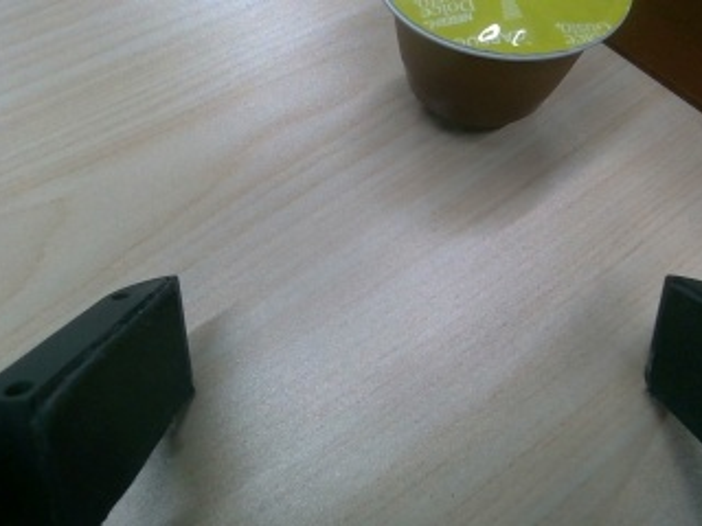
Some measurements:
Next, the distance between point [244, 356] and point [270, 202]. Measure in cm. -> 4.0 centimeters.
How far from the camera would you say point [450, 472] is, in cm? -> 9.4 centimeters.
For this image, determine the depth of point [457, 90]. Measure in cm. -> 10.7 centimeters.
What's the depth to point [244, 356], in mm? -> 106 millimeters.
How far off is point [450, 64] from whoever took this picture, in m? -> 0.099 meters.
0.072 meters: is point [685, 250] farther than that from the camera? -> Yes.
